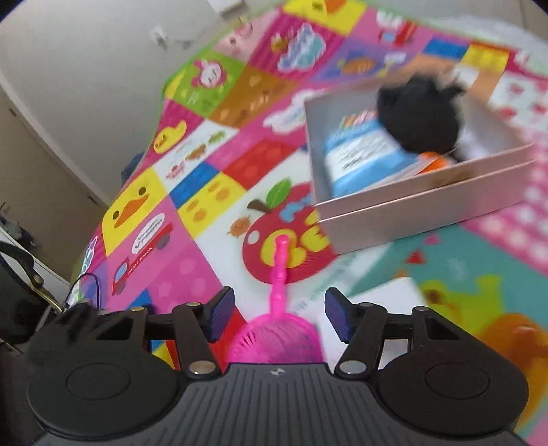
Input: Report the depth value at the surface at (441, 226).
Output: Measured from the camera, the surface at (441, 226) is 19.0 cm away.
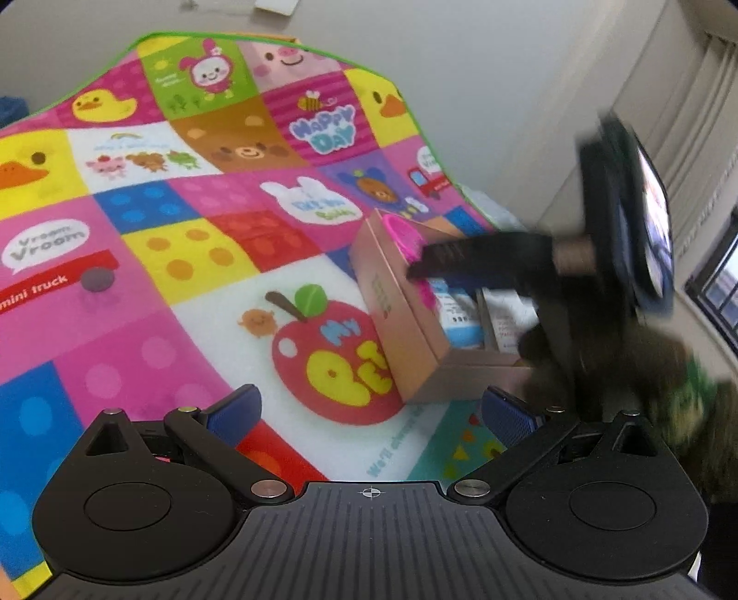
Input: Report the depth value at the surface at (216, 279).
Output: Measured from the camera, the surface at (216, 279) is 26.7 cm away.
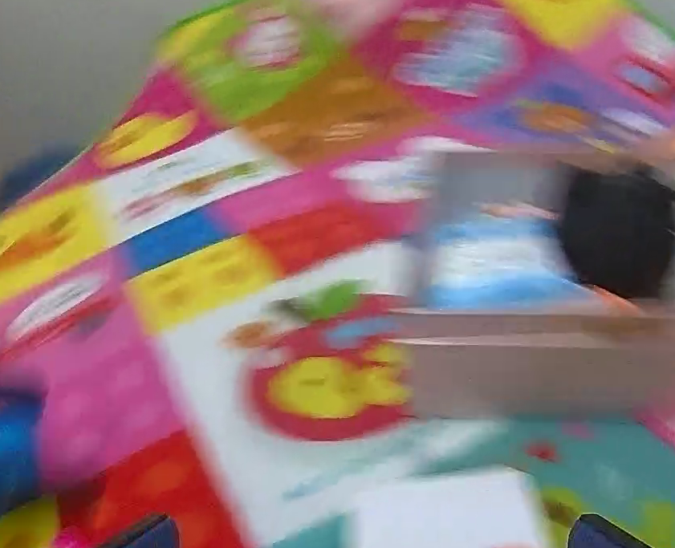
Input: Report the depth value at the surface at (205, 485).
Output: Measured from the camera, the surface at (205, 485) is 28.7 cm away.
